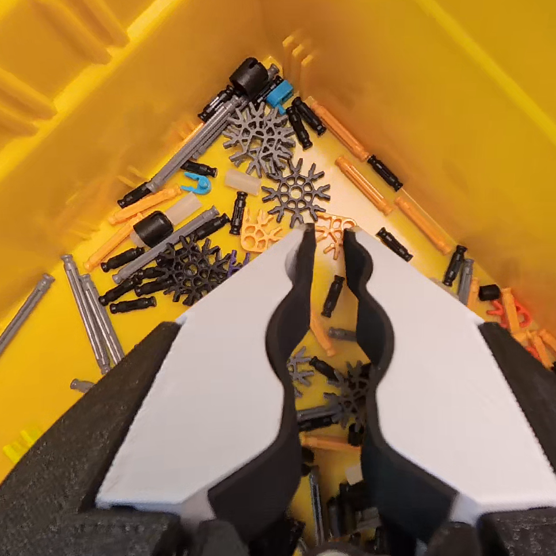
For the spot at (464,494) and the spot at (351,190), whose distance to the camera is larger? The spot at (351,190)
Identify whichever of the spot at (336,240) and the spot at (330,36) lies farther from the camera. The spot at (336,240)
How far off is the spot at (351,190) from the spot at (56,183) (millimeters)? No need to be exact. 87 mm
